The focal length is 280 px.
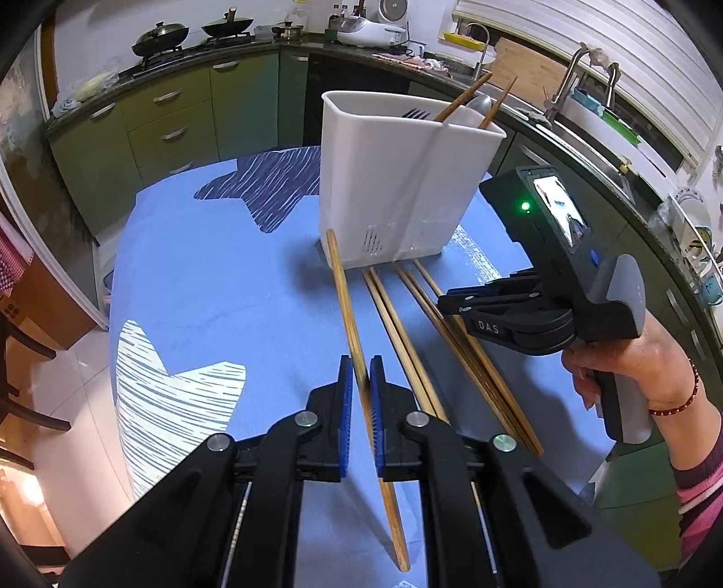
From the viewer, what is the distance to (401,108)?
198 millimetres

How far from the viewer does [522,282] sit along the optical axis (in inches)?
8.07

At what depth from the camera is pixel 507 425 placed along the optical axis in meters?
0.206

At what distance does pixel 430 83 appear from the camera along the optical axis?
0.694 m

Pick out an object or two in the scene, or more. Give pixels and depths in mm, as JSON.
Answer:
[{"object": "white holder", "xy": [399, 179], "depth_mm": 194}]

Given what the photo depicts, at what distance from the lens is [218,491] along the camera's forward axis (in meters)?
0.049

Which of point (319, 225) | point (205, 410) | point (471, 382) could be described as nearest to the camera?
point (205, 410)

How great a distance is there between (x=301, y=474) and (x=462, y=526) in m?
0.045

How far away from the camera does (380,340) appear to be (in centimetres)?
24.0

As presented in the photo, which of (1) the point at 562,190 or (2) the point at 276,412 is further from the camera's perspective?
(2) the point at 276,412

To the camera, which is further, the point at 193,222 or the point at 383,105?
the point at 193,222

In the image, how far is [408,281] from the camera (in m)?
0.279

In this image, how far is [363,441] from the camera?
190 mm

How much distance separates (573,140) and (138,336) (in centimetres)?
126.4

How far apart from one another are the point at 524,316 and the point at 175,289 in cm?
29.6

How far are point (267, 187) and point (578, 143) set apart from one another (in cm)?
106.5

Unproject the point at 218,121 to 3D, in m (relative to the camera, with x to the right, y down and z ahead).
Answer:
(-0.769, -0.933, 1.159)

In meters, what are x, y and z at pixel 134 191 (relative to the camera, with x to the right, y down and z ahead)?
(-1.213, -0.553, 1.055)
